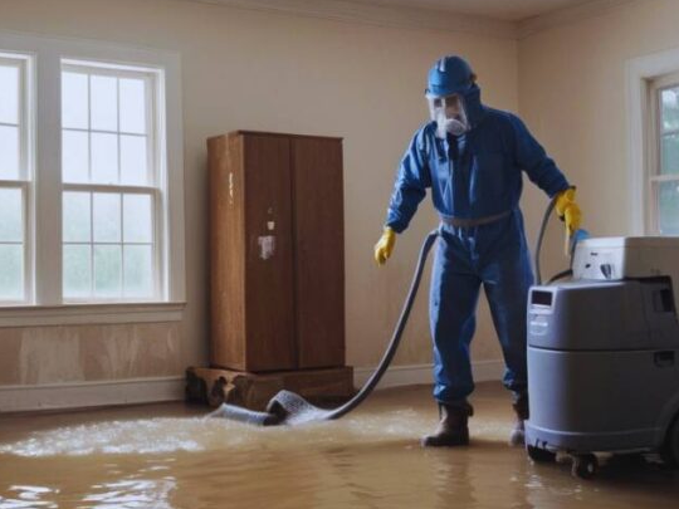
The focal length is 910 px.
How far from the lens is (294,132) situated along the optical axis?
6439 mm

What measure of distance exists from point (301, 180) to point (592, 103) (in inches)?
98.2

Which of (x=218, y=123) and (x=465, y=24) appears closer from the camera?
(x=218, y=123)

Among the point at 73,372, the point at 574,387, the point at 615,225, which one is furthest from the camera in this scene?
the point at 615,225

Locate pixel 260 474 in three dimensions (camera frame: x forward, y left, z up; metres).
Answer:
(3.57, 0.31, -0.87)

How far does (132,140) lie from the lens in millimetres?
5876

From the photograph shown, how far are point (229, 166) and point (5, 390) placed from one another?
1.94 metres

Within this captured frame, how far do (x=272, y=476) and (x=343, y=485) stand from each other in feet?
1.03

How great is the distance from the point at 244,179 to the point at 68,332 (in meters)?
1.44

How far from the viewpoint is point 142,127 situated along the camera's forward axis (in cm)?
592

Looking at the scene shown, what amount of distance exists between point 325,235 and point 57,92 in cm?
191

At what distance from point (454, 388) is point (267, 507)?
1470 millimetres

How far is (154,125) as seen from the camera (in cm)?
595

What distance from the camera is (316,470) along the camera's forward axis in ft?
12.0

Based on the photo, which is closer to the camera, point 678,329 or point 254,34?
point 678,329

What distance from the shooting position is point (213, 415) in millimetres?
5023

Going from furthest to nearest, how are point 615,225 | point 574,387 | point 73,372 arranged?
point 615,225 → point 73,372 → point 574,387

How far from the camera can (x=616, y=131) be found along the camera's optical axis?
6.75m

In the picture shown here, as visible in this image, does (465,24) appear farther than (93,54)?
Yes

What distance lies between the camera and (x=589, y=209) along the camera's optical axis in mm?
6984

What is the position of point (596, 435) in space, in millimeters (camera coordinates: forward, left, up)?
(3395, -943, -667)

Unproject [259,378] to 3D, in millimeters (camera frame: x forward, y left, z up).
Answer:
(5393, 480, -746)

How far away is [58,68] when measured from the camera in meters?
5.54
